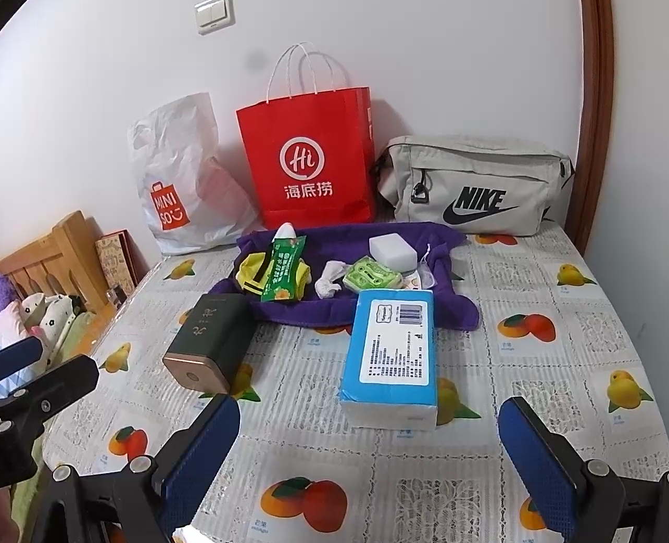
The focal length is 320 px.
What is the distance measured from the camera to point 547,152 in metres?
0.475

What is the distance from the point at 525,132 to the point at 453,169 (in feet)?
0.803

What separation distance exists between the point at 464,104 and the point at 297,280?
0.495m

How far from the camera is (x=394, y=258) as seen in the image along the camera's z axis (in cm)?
46.2

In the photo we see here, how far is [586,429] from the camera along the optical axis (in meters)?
0.231

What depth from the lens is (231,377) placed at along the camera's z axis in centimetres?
36.8

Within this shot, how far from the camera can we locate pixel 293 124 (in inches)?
21.08

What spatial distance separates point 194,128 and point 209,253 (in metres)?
0.267

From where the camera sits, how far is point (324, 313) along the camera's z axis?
412 mm

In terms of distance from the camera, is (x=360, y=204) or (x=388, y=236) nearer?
(x=388, y=236)

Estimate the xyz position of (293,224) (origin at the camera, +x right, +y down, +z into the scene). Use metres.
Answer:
(-0.086, -0.099, 0.662)

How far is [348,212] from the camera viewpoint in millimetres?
619

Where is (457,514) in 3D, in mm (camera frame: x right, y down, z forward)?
(105, 214, 208)

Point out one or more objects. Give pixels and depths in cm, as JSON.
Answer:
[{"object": "dark green box", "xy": [209, 344], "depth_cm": 35.0}, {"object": "blue tissue pack", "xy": [394, 353], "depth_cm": 30.2}, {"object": "purple cloth", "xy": [341, 312], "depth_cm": 41.1}, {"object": "green packet", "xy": [281, 270], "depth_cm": 48.6}, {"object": "white sponge block", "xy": [392, 250], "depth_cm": 47.3}, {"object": "green wipes pack", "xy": [371, 277], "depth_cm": 44.4}]

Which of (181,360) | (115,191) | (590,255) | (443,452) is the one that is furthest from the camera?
(115,191)

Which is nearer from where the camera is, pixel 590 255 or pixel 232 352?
pixel 232 352

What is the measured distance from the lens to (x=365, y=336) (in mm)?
328

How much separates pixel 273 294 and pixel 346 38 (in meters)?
0.526
